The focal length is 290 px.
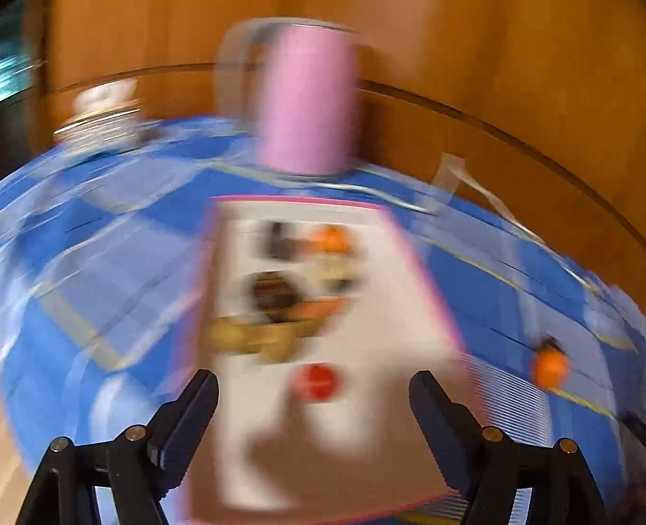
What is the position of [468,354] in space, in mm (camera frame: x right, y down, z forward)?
(136, 81, 236)

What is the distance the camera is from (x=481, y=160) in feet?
1.581

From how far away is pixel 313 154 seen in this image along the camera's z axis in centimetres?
39.8

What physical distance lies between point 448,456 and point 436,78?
0.558 m

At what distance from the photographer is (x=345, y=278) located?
24.6cm

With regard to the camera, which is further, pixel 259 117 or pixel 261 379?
pixel 259 117

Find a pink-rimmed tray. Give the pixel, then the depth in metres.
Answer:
[362, 418], 0.171 metres

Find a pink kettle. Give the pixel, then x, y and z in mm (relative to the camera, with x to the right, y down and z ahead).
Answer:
(306, 104), at (-20, -212, 349)

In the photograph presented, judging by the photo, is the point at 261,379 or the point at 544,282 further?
the point at 544,282

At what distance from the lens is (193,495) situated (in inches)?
4.32

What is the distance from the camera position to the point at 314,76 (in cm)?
32.8

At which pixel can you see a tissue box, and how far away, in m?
[99, 123], 0.413 m

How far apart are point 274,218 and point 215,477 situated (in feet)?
0.866

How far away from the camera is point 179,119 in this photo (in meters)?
0.628

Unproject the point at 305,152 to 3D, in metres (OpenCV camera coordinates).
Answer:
(-0.024, -0.156, 0.392)

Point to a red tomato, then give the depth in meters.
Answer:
(317,382), 0.164 meters

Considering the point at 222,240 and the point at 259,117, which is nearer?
the point at 222,240

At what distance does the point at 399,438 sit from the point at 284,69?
1.367 ft

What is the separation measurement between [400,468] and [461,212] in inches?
17.19

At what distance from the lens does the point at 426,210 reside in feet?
1.429

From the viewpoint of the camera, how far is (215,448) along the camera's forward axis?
0.449 feet
